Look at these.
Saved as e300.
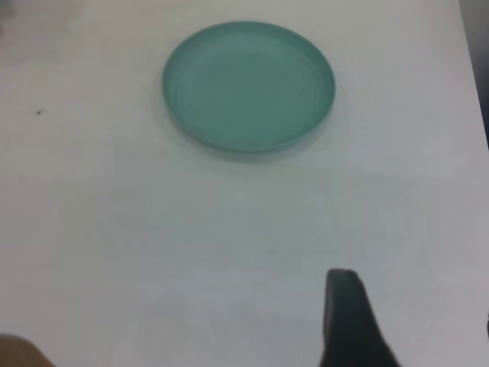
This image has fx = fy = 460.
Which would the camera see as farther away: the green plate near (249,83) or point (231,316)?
The green plate near (249,83)
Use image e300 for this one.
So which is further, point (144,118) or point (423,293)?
Point (144,118)
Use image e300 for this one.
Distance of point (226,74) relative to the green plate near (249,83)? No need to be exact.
~0.03m
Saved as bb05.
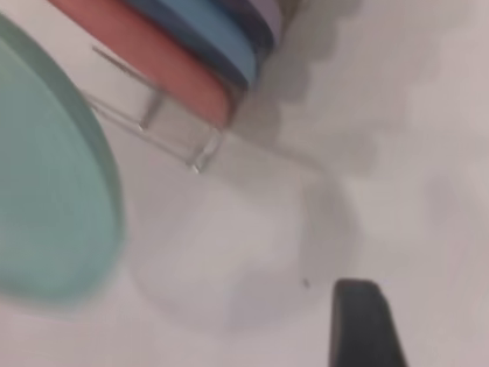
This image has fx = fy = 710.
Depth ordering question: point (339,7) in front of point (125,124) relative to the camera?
Yep
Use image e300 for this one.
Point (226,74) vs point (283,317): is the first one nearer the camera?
Nope
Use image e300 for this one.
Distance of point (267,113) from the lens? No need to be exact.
~0.54m
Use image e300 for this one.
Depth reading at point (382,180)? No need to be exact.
~0.51m
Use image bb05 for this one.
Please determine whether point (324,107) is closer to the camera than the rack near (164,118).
Yep
